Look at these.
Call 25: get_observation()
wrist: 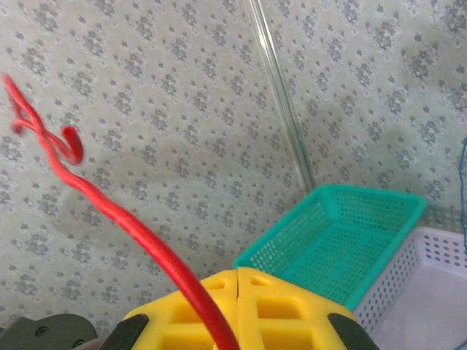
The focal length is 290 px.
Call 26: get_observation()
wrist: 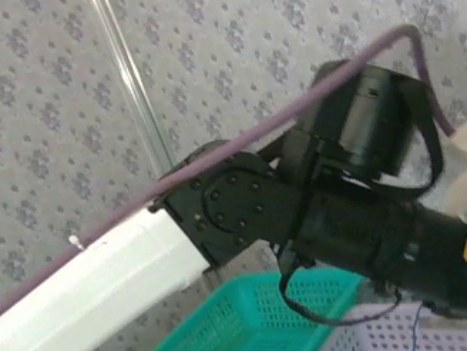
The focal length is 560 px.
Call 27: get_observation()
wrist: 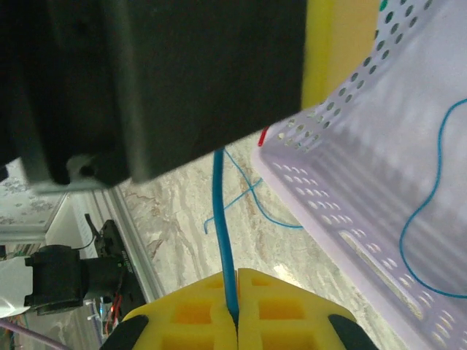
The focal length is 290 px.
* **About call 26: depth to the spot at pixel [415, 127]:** 35.0 cm
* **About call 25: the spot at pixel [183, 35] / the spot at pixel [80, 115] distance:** 30.1 cm
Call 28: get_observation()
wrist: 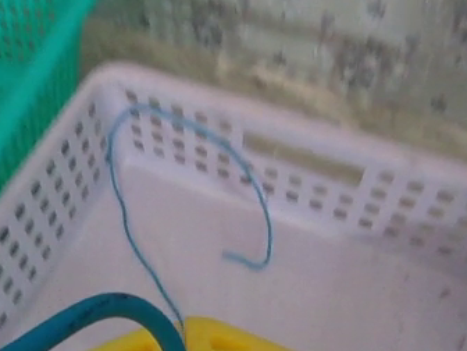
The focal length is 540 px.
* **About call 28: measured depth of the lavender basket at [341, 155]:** 29.2 cm
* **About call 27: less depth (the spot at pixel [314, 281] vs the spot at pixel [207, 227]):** the spot at pixel [314, 281]
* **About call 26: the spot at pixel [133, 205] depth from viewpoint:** 34.6 cm
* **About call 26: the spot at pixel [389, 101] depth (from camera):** 33.6 cm
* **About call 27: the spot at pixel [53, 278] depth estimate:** 37.3 cm
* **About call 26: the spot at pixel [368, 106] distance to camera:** 33.8 cm
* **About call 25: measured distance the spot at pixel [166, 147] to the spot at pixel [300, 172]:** 43.8 cm
